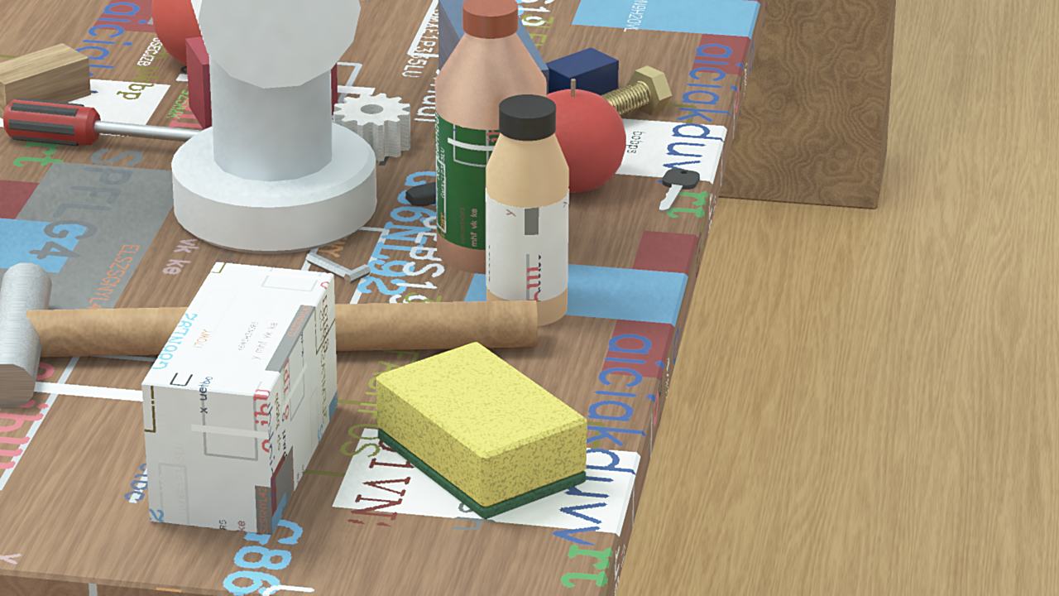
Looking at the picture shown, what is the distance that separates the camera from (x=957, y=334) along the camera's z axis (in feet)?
10.997

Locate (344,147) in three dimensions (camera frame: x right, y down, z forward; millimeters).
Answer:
(-105, -85, 1852)

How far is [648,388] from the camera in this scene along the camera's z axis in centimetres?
168.1

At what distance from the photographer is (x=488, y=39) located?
5.720 feet

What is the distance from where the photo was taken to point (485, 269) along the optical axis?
1790 millimetres

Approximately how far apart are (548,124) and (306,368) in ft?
0.661

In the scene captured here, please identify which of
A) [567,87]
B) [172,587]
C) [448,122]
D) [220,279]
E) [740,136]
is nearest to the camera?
[172,587]

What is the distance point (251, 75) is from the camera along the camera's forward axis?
69.48 inches

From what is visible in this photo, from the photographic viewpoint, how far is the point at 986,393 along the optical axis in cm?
324.4

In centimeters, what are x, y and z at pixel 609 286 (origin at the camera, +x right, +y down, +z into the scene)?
(4.4, -0.6, 177.9)

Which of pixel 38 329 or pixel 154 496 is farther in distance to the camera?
pixel 38 329

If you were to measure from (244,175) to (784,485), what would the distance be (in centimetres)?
135.8

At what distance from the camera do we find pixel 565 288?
1744 mm

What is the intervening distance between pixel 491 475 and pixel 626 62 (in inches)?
21.39

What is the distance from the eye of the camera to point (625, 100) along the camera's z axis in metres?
1.954

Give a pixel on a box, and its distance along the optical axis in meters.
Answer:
[241, 398], 1.522 meters

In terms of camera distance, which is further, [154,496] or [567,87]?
[567,87]

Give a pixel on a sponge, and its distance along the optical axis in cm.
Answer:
(481, 430), 157.1 cm

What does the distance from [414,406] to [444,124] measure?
223mm
